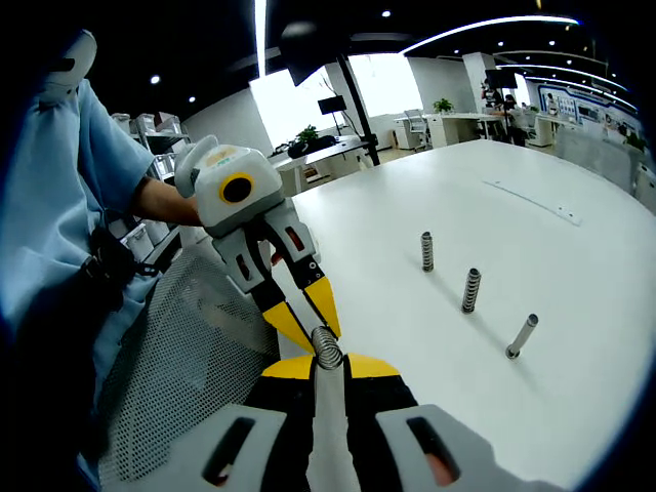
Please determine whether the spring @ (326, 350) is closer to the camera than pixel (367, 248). yes
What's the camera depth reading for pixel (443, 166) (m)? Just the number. 0.622
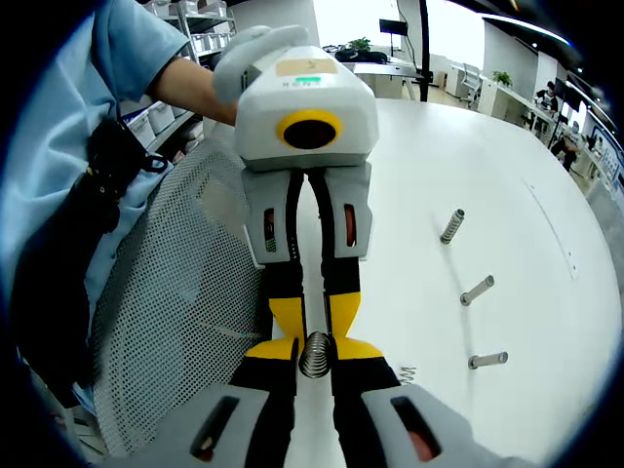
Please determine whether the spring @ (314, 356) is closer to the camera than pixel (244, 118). no
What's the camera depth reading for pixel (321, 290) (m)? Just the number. 0.231
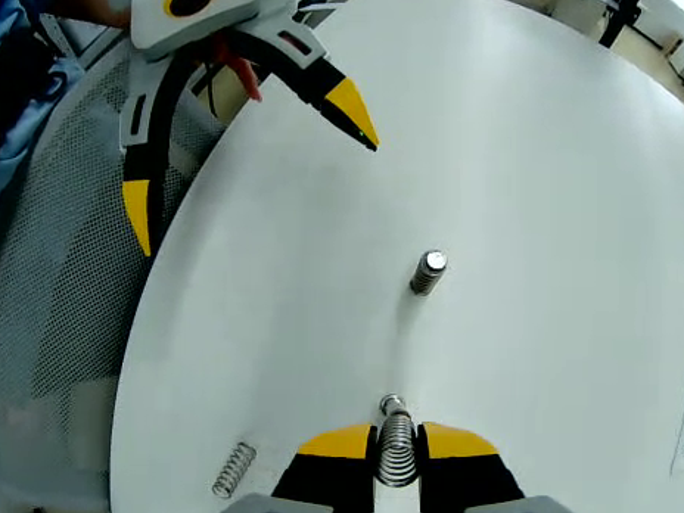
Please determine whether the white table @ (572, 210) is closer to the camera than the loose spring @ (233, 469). no
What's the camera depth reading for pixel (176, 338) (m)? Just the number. 0.222
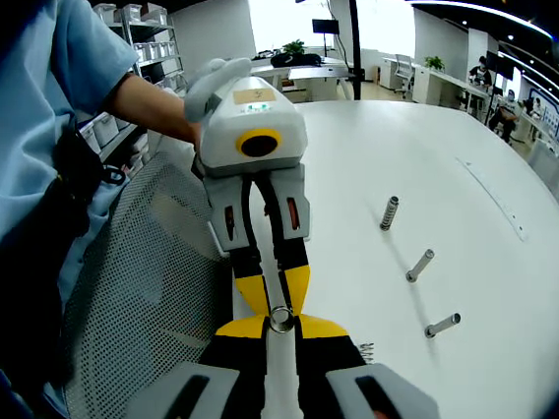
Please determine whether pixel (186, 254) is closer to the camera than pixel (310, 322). no
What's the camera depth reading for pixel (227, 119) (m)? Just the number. 0.104
